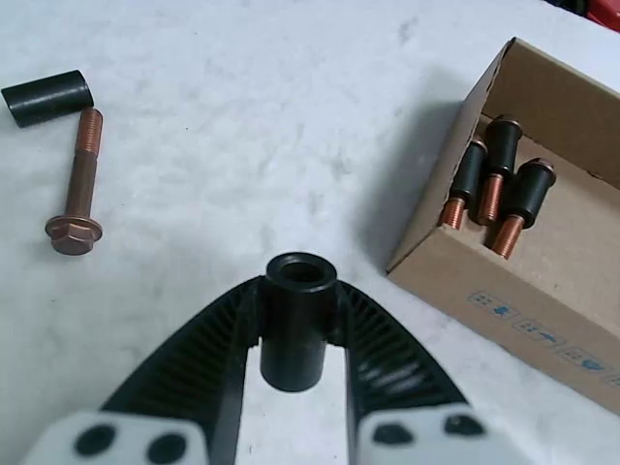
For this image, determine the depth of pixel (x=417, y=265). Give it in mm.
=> I'd say 191 millimeters.
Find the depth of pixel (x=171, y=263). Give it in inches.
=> Estimated at 8 inches.
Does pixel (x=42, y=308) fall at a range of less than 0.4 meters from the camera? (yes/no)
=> yes
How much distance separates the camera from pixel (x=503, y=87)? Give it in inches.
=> I'd say 10 inches.
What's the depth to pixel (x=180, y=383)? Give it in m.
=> 0.09 meters.
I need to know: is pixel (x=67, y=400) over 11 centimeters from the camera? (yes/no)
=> yes
